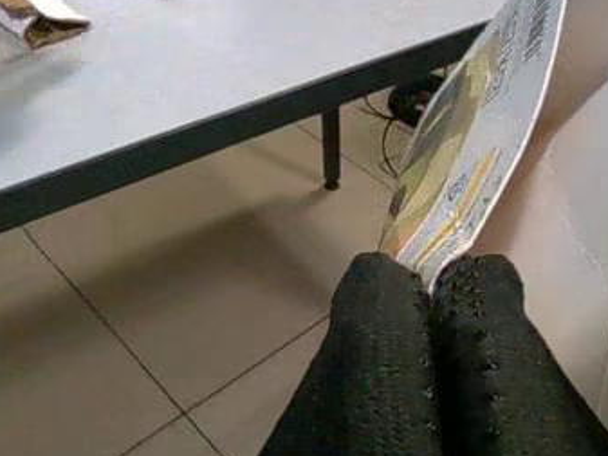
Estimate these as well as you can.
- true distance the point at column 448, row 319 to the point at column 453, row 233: 25mm.
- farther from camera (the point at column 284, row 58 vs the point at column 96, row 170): The point at column 284, row 58.
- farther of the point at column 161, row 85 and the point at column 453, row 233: The point at column 161, row 85.
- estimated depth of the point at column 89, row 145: 251mm.
